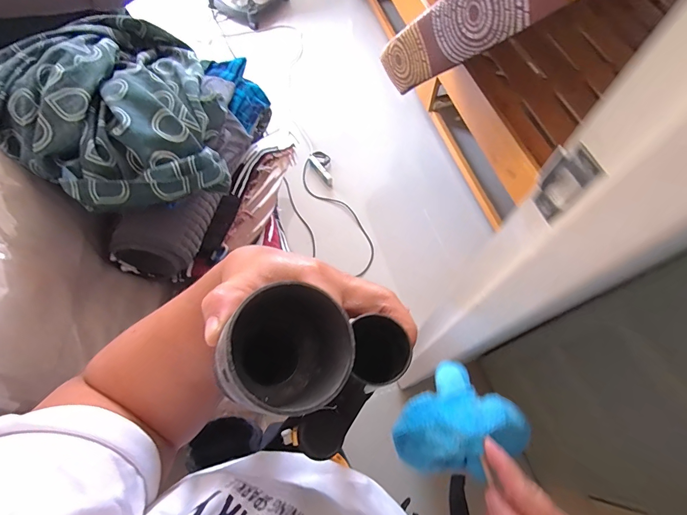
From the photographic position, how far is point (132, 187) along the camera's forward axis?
53.8 cm

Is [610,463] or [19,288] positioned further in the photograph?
[610,463]

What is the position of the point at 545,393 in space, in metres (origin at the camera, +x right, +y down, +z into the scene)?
(0.485, 0.327, 0.858)

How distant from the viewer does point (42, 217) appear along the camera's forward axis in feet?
2.024

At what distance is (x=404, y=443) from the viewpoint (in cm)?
26.7

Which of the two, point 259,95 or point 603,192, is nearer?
point 603,192

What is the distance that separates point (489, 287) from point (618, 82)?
236 millimetres

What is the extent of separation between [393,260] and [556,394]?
0.867 meters

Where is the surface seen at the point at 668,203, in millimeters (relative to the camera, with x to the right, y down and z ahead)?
(174, -29, 192)

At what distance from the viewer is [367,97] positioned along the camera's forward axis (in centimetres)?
176.9

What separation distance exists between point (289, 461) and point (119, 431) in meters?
0.175

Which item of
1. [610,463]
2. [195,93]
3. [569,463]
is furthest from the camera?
[569,463]

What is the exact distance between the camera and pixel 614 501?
72.1 centimetres

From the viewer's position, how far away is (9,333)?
49.6cm

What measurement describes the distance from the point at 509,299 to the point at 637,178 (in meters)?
0.187

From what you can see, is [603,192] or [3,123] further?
[3,123]

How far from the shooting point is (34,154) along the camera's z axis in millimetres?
554

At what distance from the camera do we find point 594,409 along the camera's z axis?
2.510ft

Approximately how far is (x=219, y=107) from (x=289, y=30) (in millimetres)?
1338

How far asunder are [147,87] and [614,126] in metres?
0.670

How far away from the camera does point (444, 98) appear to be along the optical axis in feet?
4.724

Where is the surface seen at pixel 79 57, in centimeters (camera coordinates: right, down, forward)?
(-44.2, -33.4, 59.8)

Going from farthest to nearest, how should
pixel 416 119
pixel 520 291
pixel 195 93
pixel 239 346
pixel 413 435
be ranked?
pixel 416 119
pixel 195 93
pixel 520 291
pixel 413 435
pixel 239 346
